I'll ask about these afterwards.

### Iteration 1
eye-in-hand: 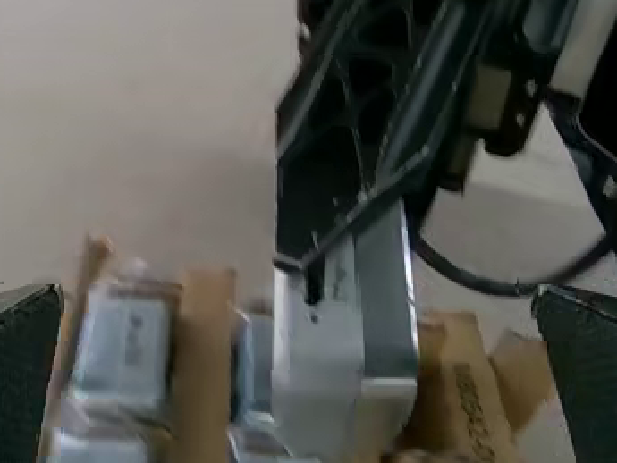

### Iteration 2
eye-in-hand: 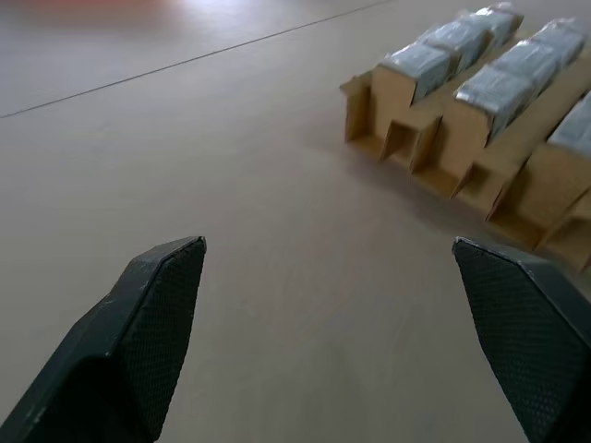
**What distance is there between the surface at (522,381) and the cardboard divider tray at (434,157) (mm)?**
141

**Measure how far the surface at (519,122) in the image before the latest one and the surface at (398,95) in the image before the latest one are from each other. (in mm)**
53

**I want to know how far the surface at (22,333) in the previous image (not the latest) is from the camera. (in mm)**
82

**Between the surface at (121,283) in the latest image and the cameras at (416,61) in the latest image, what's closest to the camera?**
surface at (121,283) in the latest image

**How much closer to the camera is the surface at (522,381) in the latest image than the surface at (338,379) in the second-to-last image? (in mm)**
58

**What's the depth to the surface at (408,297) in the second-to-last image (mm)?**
134

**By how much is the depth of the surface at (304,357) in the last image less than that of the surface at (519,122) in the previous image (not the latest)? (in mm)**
40

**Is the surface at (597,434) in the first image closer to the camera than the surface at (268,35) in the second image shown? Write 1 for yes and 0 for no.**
1

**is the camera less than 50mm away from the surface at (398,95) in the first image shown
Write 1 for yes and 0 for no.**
0

